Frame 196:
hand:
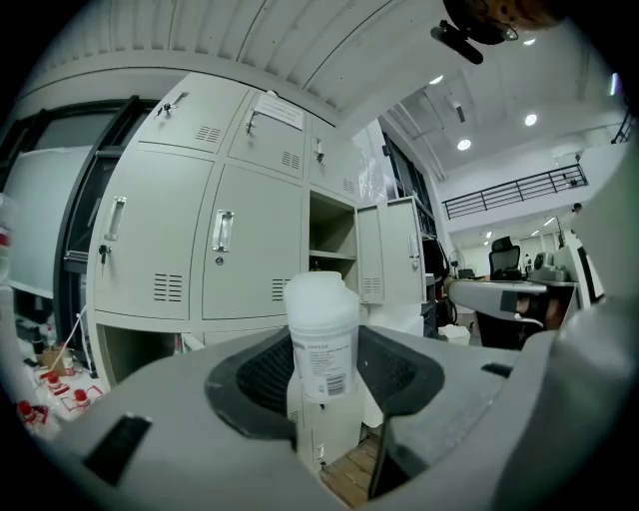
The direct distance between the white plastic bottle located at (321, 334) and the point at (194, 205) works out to 0.419 meters.
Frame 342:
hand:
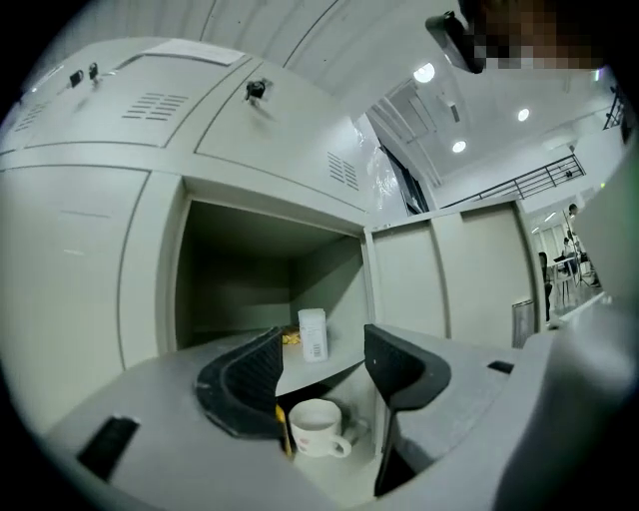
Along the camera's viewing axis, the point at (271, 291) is 0.503 meters out.
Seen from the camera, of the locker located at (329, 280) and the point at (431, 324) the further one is the locker located at (329, 280).
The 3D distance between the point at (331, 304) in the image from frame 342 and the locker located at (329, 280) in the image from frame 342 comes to 0.058 meters.
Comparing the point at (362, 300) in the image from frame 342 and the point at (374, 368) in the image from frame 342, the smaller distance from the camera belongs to the point at (374, 368) in the image from frame 342.
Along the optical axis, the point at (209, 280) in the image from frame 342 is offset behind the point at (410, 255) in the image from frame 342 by 0.181 meters.
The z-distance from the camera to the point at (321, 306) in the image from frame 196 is 0.093 meters.
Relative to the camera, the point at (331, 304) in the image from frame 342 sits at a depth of 0.351 meters.
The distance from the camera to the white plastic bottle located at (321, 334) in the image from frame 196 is 0.087 meters.
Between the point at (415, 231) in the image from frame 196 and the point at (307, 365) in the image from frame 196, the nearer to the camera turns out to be the point at (307, 365) in the image from frame 196.
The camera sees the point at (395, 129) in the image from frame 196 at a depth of 3.021 meters.
